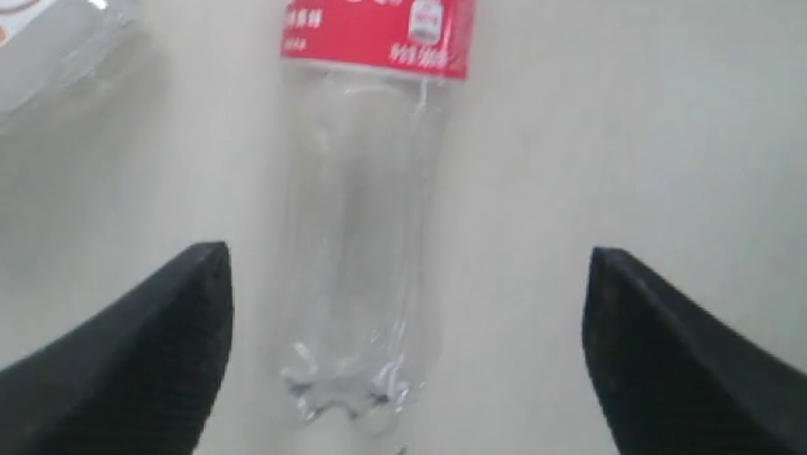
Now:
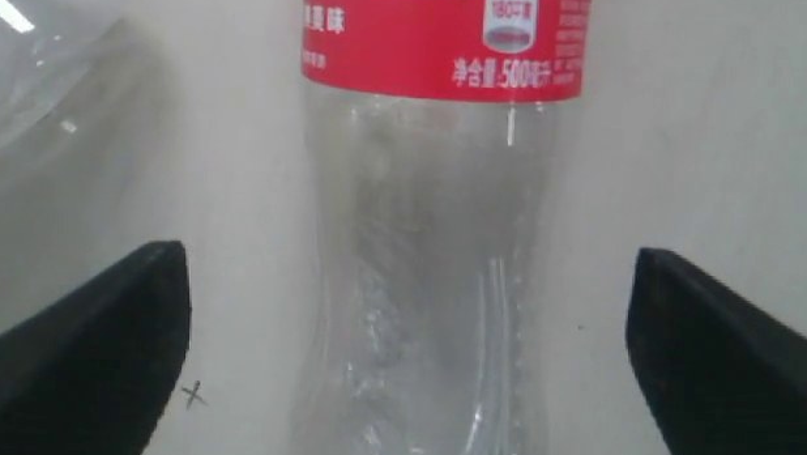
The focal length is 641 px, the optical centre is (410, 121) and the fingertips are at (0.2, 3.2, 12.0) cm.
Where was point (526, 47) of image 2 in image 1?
[435, 42]
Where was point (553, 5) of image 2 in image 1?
[450, 20]
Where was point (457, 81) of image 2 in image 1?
[392, 59]
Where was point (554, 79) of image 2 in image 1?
[450, 64]
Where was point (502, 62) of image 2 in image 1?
[419, 49]
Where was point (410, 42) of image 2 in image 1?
[364, 33]
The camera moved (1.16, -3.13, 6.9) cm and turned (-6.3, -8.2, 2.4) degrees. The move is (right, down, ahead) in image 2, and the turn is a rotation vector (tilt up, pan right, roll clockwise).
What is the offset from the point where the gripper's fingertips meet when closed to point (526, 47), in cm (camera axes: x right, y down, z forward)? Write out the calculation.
Match in image 1: (435, 42)
Lens distortion: small
Without the rotation = (435, 42) rotated by (6.3, 8.2, -2.4) degrees = (525, -36)
Disparity in y = -36 − 47 = -83 px
Pixels from centre = -36 − 121 = -157 px
Depth = (focal length × move down − pixels from centre × move ahead) / disparity = (641 × (-3.13) − (-157) × 6.9) / (-83) = (-2006.33 − (-1083.3)) / (-83) = -923.03 / (-83) = 11.1 cm
Right of the camera = (x − centre x) × depth / focal length = (526 − 410) × 11.1 / 641 = 2.0 cm
Down from the camera = (y − centre y) × depth / focal length = (47 − 121) × 11.1 / 641 = -1.3 cm
From the fingertips = (right, down, depth) − fingertips = (2.0, -1.3, 11.1) − (0.2, 3.2, 12.0) = (1.8, -4.5, -0.9) cm
Is that point where the fingertips would close? no
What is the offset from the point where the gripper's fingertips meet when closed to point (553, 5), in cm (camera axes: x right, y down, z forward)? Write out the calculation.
Match in image 1: (450, 20)
Lens distortion: small
Without the rotation = (450, 20) rotated by (6.3, 8.2, -2.4) degrees = (540, -60)
Disparity in y = -60 − 5 = -65 px
Pixels from centre = -60 − 121 = -181 px
Depth = (focal length × move down − pixels from centre × move ahead) / disparity = (641 × (-3.13) − (-181) × 6.9) / (-65) = (-2006.33 − (-1248.9)) / (-65) = -757.43 / (-65) = 11.7 cm
Right of the camera = (x − centre x) × depth / focal length = (553 − 410) × 11.7 / 641 = 2.6 cm
Down from the camera = (y − centre y) × depth / focal length = (5 − 121) × 11.7 / 641 = -2.1 cm
From the fingertips = (right, down, depth) − fingertips = (2.6, -2.1, 11.7) − (0.2, 3.2, 12.0) = (2.4, -5.3, -0.3) cm
Is that point where the fingertips would close? no
